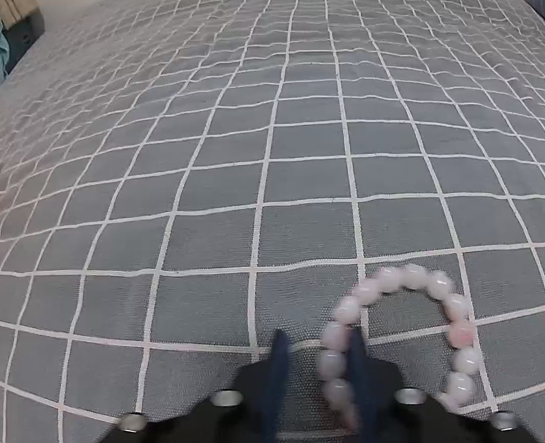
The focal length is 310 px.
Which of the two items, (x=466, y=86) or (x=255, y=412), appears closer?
(x=255, y=412)

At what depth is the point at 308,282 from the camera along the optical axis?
134mm

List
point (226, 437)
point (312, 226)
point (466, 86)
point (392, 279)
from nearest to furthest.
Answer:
point (226, 437)
point (392, 279)
point (312, 226)
point (466, 86)

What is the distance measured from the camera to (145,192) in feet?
0.619

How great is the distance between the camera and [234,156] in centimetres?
19.7

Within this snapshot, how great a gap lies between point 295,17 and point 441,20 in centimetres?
24.4

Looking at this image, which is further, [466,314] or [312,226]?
[312,226]

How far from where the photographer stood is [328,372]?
0.351 ft

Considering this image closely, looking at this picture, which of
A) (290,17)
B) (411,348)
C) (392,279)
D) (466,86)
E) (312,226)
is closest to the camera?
(411,348)

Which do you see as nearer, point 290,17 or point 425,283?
point 425,283

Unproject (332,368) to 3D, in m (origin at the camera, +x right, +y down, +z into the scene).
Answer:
(0.022, 0.056, 0.108)

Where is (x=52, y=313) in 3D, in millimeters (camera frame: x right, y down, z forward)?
(-129, 46, 141)

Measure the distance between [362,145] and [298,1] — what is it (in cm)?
43.0

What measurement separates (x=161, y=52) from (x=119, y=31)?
30.4cm

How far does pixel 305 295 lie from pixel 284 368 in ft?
0.135

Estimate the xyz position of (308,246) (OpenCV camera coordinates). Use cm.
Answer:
(1.7, 1.2, 14.6)

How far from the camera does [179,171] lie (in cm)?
19.6

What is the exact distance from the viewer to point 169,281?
0.475ft

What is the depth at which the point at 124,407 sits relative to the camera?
0.353ft

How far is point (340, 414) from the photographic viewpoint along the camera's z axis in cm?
9.6

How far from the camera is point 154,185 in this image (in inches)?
7.52

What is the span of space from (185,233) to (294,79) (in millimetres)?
177

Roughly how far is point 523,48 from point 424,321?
54.3 cm
